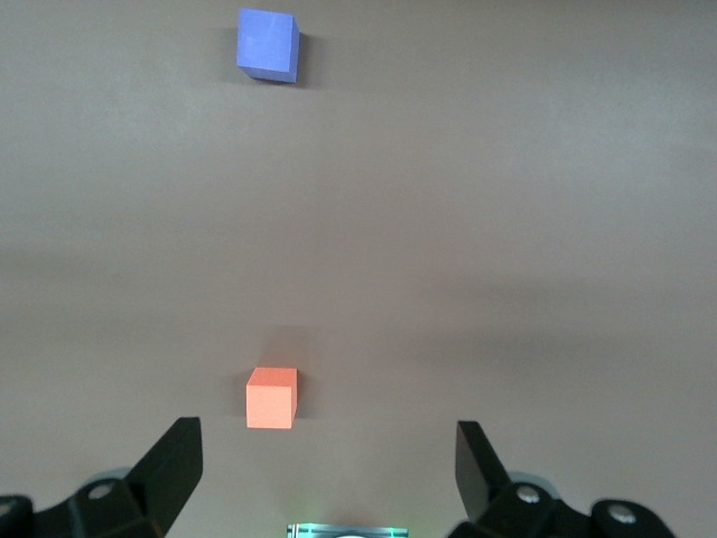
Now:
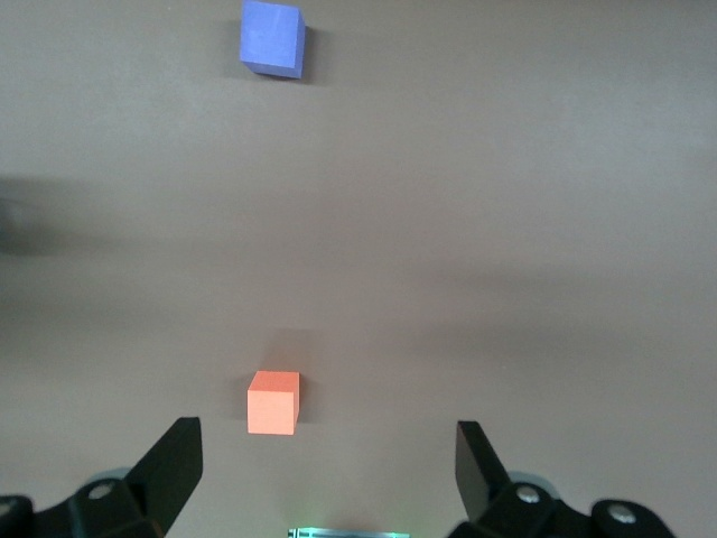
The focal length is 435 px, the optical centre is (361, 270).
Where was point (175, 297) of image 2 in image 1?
[175, 295]
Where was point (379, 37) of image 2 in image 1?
[370, 42]
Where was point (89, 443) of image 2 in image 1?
[90, 440]
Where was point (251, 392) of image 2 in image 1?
[250, 387]
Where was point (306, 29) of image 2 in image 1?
[300, 35]
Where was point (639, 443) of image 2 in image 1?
[630, 435]
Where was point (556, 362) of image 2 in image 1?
[547, 356]
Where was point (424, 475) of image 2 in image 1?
[420, 470]
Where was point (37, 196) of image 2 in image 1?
[41, 198]
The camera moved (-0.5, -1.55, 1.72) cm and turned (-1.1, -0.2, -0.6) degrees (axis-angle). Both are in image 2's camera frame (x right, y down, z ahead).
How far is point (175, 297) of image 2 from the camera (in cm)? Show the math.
Match in image 1: (175, 295)
Lens distortion: small
With the camera's turn undone = (175, 295) rotated by (1.1, 0.2, 0.6) degrees = (177, 285)
Parallax in y = 285 - 297 = -12 px
Pixels from centre = 285 - 270 = 15 px
Depth = (focal length * move down - pixels from centre * move ahead) / parallax = (435 * (-1.55) - 15 * 1.72) / (-12) = (-674.25 - 25.8) / (-12) = -700.05 / (-12) = 58.3 cm
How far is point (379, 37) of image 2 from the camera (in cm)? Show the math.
Match in image 1: (370, 42)
Lens distortion: small
With the camera's turn undone = (370, 42) rotated by (1.1, 0.2, 0.6) degrees = (374, 31)
Parallax in y = 31 - 37 = -6 px, too small to triangulate
Depth: about 51.5 cm
